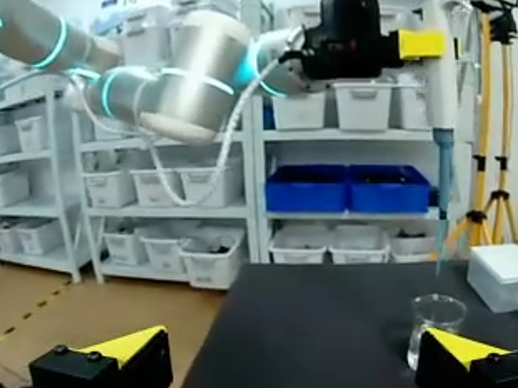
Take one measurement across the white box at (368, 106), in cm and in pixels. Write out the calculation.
Actual span ≈ 24.2 cm
Edges: (338, 106), (388, 106)
Span in pixels = 388 - 338 = 50 px
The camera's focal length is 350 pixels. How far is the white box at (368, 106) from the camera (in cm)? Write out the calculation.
Distance from the camera = focal length × actual span / span in pixels = 350 × 24.2 / 50 = 169.4 cm
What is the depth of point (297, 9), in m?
1.551
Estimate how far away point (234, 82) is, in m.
0.425
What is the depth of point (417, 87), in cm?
155.8
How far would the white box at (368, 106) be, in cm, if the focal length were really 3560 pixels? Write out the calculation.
Distance from the camera = focal length × actual span / span in pixels = 3560 × 24.2 / 50 = 1723.0 cm
